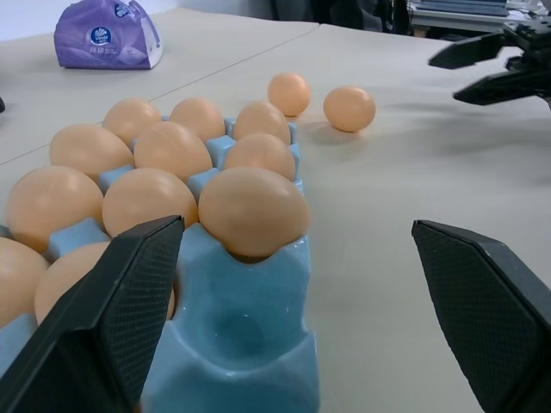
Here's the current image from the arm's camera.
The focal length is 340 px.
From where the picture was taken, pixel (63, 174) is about 15.3 cm away.
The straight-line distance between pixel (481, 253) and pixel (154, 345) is 7.7 cm.
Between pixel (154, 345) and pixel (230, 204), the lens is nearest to pixel (154, 345).
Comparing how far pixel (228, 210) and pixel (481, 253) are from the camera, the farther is pixel (228, 210).
